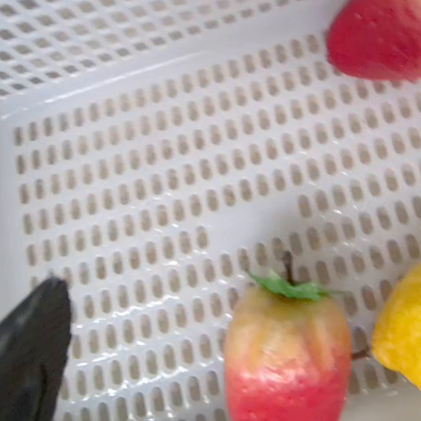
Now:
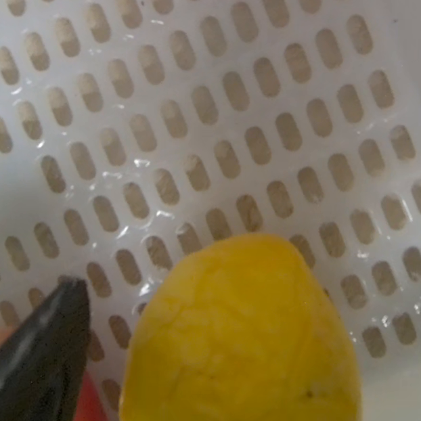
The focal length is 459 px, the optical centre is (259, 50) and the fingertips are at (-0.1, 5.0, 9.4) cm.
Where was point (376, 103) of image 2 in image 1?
out of view
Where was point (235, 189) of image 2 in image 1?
[404, 230]
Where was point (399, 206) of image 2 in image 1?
out of view
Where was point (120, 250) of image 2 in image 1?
[336, 256]
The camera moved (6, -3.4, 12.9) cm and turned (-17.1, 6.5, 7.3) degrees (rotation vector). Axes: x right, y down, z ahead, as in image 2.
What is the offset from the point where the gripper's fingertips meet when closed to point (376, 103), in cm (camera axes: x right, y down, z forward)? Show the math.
Same point in image 1: out of view, so can't triangulate
Depth by eye: about 13.1 cm
Right of the camera = (x - centre x) * depth / focal length = (376 - 259) * 13.1 / 459 = 3.3 cm
Down from the camera = (y - centre y) * depth / focal length = (103 - 50) * 13.1 / 459 = 1.5 cm
Offset = (right, down, depth) - fingertips = (3.3, 1.5, 13.1) - (-0.1, 5.0, 9.4) = (3.4, -3.5, 3.7) cm
Between the fingers? no
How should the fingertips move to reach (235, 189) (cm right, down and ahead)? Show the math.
Same point in image 1: (404, 230)
Lens distortion: small, but non-square pixels can throw off triangulation
Depth by eye: about 13.3 cm
Right of the camera: about -0.7 cm
Down from the camera: about 3.8 cm
Offset = (right, down, depth) - fingertips = (-0.7, 3.8, 13.3) - (-0.1, 5.0, 9.4) = (-0.6, -1.2, 3.9) cm
Between the fingers? no
